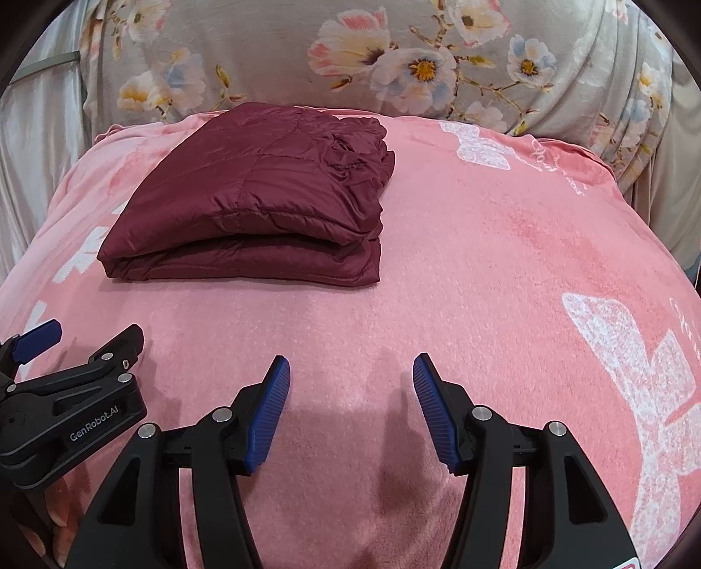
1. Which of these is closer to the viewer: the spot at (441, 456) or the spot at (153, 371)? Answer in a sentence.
When the spot at (441, 456) and the spot at (153, 371) are compared by distance to the camera, the closer is the spot at (441, 456).
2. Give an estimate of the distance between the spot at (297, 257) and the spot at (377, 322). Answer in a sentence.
The distance of the spot at (297, 257) from the spot at (377, 322) is about 0.065 m.
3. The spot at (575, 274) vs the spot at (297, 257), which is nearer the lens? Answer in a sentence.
Looking at the spot at (575, 274) and the spot at (297, 257), the camera sits closer to the spot at (297, 257).
